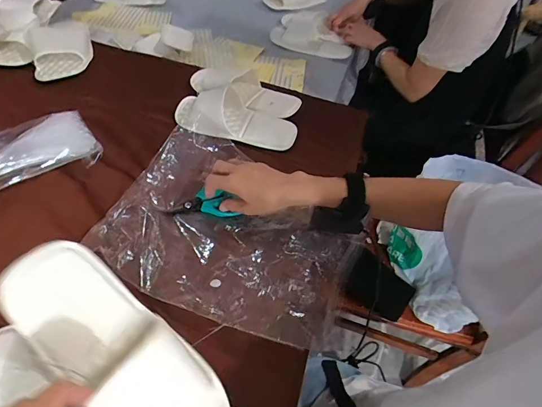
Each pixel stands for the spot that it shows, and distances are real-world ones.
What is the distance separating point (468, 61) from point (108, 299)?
87.5cm

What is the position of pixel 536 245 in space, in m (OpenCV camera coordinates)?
(0.227, 0.036, 0.311)

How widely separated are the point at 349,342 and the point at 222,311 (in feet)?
3.249

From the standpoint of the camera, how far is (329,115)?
29.42 inches

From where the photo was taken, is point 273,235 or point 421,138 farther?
point 421,138

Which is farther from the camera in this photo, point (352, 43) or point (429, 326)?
point (352, 43)

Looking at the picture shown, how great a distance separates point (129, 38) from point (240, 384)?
1039 millimetres

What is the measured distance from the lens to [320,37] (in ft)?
4.006

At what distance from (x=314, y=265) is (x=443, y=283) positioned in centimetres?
46.6

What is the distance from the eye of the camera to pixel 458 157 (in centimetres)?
84.1

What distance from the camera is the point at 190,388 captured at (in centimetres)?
31.7

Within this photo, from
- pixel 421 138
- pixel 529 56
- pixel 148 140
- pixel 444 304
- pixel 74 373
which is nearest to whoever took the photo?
pixel 74 373

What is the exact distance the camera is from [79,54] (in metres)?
0.794

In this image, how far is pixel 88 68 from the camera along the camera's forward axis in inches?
31.27

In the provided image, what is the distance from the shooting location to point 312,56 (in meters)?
1.110

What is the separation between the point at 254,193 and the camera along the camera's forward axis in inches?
18.67

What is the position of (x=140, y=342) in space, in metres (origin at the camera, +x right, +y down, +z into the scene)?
(-0.118, 0.126, 0.318)

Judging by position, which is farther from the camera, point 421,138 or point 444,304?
point 421,138

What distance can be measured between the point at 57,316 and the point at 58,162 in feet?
1.202

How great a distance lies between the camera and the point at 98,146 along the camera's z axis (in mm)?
603

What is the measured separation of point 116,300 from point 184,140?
309mm

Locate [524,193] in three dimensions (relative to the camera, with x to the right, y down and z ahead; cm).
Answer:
(24.7, -1.0, 35.5)

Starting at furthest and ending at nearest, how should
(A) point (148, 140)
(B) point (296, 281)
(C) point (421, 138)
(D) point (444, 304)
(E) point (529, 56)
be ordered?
(C) point (421, 138) → (E) point (529, 56) → (D) point (444, 304) → (A) point (148, 140) → (B) point (296, 281)
